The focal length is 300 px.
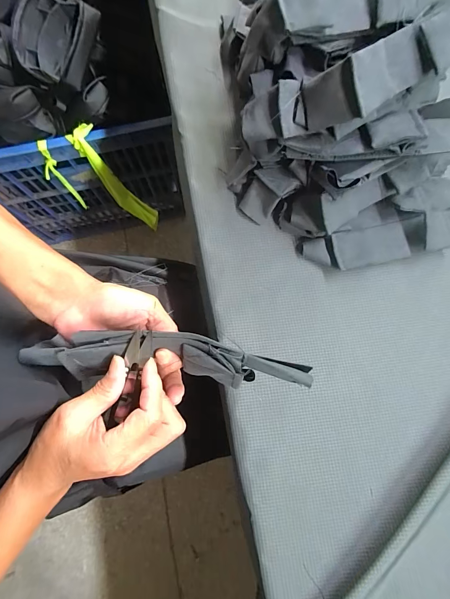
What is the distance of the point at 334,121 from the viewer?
269 millimetres

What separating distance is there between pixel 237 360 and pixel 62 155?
82.9cm

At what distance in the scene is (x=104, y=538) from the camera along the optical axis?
1.002 m

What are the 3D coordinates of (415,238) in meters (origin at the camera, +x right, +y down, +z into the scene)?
(0.229, -0.074, 0.361)

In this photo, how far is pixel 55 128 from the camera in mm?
744

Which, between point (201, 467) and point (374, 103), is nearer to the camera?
point (374, 103)

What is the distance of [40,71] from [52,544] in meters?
1.362

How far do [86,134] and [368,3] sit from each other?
662 millimetres

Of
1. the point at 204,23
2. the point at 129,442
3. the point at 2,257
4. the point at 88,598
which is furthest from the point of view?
the point at 88,598

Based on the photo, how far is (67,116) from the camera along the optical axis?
725mm

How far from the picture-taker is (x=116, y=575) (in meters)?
0.973

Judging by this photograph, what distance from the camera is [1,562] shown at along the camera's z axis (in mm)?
219

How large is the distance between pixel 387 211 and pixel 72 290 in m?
0.361

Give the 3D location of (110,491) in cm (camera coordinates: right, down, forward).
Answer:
(-15.0, 25.0, 39.0)

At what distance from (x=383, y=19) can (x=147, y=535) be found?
1.346 metres

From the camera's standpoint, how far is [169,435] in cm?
21.4

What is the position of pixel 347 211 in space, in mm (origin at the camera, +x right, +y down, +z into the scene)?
(141, -102, 346)

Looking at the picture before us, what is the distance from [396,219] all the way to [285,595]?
0.424 metres

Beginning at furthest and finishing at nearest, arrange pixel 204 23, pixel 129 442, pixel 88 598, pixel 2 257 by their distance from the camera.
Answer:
pixel 88 598
pixel 204 23
pixel 2 257
pixel 129 442

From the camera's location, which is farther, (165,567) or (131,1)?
(165,567)

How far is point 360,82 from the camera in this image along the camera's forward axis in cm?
24.2

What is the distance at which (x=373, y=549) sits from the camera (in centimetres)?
30.0

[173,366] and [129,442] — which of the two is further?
[173,366]
